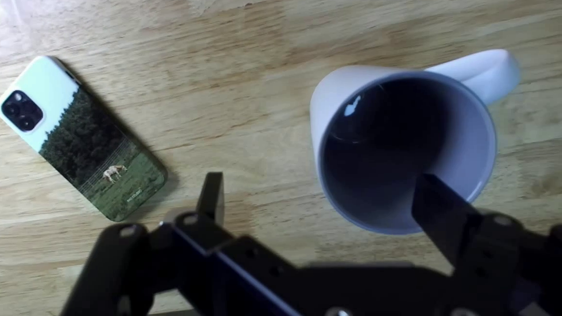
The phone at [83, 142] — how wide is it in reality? 76 mm
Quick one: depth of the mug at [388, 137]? 280 mm
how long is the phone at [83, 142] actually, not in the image 149 mm
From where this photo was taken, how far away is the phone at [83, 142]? 308 mm
